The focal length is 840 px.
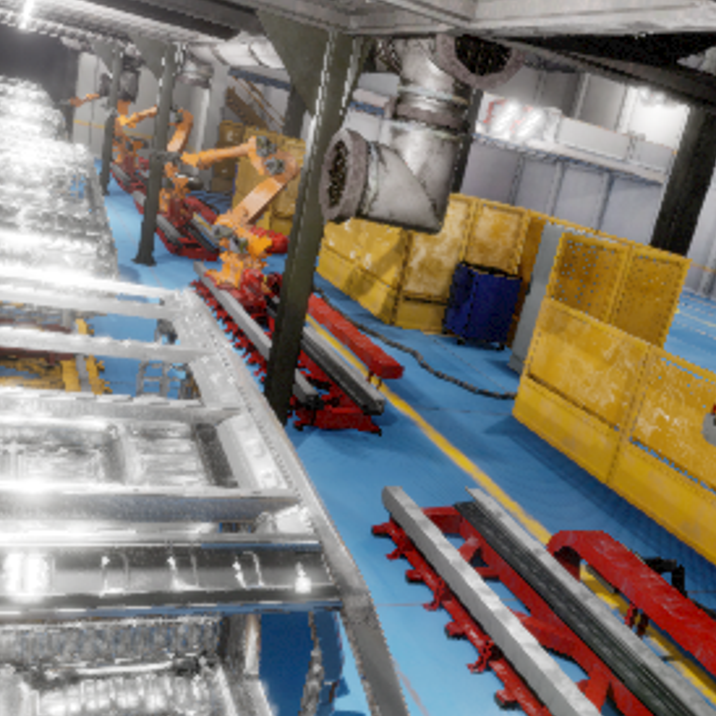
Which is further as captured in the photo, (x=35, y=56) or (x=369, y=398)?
(x=35, y=56)

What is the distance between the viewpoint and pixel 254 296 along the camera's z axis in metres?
11.5

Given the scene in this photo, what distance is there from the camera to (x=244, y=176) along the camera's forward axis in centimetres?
2346

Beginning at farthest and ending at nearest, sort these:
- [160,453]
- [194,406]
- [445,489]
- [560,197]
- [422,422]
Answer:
[560,197] → [422,422] → [445,489] → [160,453] → [194,406]

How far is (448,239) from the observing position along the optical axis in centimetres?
1351

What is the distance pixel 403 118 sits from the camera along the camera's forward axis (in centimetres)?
553

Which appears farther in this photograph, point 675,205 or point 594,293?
point 675,205

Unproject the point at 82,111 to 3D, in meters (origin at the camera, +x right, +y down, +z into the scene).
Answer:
(-8.95, -8.06, 29.61)

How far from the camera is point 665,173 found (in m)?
33.9

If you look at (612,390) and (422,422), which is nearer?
(612,390)

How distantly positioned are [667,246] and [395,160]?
303 inches

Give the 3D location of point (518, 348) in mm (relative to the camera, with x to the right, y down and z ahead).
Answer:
(2436, -107, 12290)

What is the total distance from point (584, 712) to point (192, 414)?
2.53 meters

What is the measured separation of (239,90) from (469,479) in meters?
34.5

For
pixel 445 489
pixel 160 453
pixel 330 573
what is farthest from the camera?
pixel 445 489

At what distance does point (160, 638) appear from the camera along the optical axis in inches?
142

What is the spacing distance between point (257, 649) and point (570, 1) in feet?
10.0

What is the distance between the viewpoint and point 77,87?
29.5 meters

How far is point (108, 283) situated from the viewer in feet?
14.2

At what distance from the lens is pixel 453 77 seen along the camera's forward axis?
539 cm

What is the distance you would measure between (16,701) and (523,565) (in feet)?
10.8

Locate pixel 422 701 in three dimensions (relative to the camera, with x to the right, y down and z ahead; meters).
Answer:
(0.36, 1.85, 4.35)

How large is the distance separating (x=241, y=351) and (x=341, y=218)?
5027 millimetres
